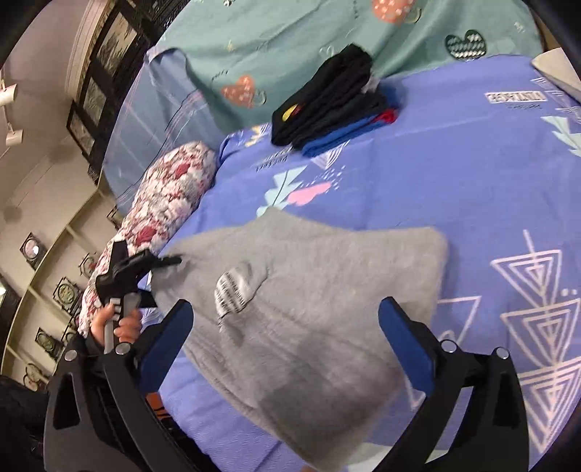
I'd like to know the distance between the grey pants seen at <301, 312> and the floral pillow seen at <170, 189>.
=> 0.709 metres
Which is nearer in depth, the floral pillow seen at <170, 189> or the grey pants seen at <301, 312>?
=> the grey pants
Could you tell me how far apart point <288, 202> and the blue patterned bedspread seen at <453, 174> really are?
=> 0.296 metres
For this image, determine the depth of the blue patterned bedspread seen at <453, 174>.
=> 0.230 metres
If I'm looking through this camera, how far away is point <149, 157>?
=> 1.058 metres
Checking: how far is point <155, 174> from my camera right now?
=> 0.813 metres
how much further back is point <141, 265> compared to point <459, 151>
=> 0.077 metres
